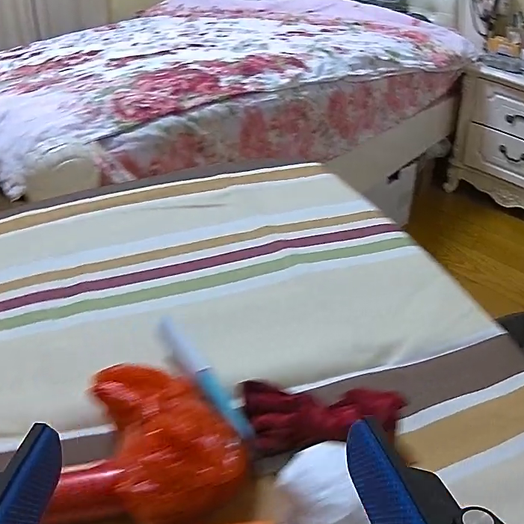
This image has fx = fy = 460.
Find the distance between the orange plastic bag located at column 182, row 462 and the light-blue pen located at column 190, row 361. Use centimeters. About 6.5 centimeters.
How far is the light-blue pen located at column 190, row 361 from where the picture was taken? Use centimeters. About 20.6 centimeters.
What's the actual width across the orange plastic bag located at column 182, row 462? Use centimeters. About 4.2 centimeters.
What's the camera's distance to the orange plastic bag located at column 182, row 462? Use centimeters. About 14.7 centimeters.
